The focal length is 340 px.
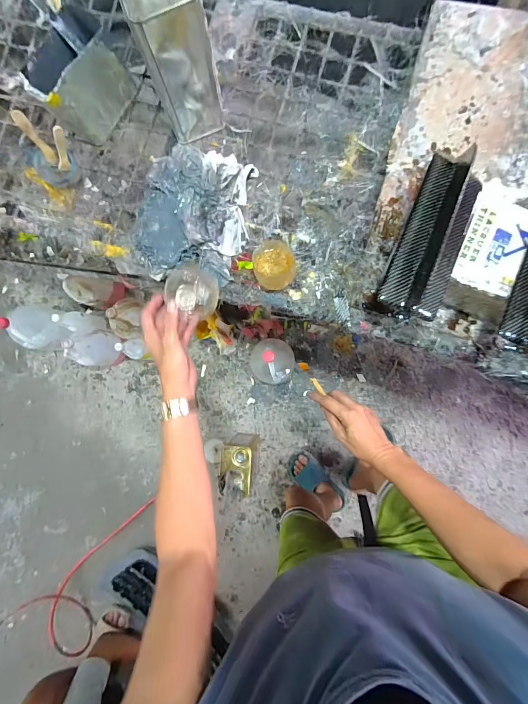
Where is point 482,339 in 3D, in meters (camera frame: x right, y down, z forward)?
(0.395, -0.023, 0.616)

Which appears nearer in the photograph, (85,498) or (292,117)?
(292,117)

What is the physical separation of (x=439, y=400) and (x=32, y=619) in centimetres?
184.1

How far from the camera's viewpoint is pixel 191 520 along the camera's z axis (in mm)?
445

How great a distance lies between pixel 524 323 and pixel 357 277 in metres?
0.272

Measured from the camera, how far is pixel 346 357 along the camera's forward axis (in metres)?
1.330

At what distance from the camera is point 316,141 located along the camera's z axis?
0.692m

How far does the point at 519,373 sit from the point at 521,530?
37.83 inches

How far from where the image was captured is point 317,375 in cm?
135.3

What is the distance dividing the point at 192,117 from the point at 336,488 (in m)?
1.229

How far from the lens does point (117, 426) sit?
1425mm

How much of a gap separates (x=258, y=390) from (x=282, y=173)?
0.852m

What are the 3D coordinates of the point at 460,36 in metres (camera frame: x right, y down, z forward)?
(0.376, -0.605, 0.653)

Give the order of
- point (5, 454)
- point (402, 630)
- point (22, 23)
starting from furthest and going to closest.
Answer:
1. point (5, 454)
2. point (22, 23)
3. point (402, 630)

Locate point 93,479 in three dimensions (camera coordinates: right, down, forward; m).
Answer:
(-0.705, 0.528, 1.410)

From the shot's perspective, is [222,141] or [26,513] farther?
[26,513]

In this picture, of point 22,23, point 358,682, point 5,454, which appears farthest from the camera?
point 5,454

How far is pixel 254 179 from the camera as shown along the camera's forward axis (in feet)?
2.276

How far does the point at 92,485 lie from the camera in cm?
140.7

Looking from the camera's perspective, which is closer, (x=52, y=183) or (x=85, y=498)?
(x=52, y=183)

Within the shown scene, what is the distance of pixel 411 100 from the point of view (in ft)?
2.170

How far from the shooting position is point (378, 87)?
2.239ft

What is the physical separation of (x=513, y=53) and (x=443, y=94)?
0.146 meters
